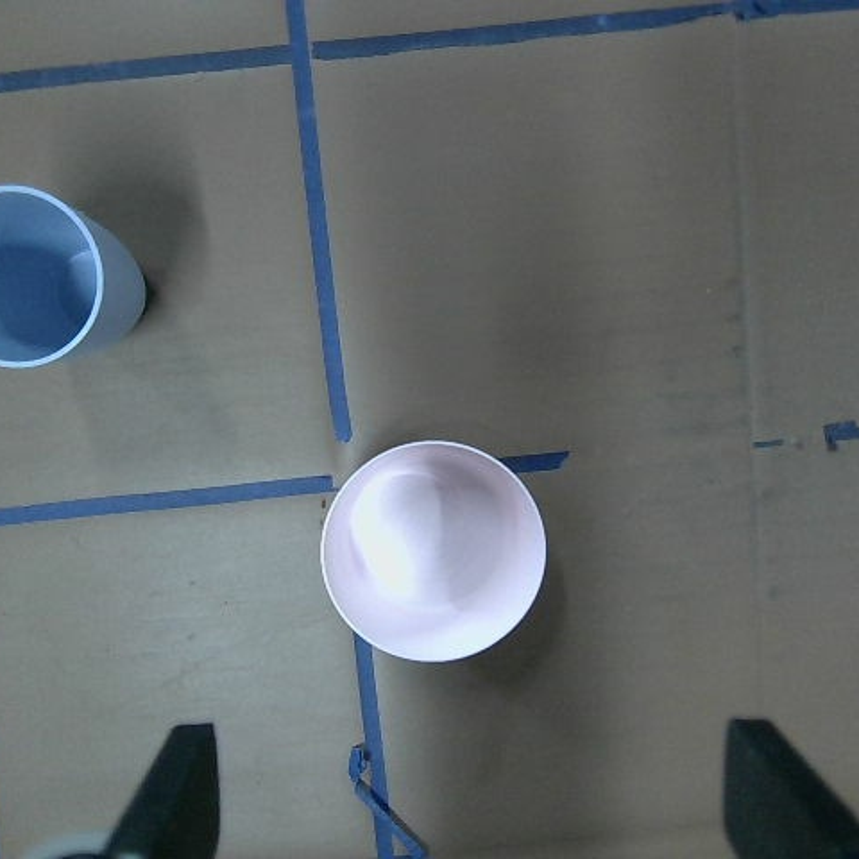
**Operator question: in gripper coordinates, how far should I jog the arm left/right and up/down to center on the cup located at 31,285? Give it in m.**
left by 0.214 meters, up by 0.106 meters

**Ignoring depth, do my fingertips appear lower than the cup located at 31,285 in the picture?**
yes

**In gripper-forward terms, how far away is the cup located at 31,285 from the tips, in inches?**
11.5 inches

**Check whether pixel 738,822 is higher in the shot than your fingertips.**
no

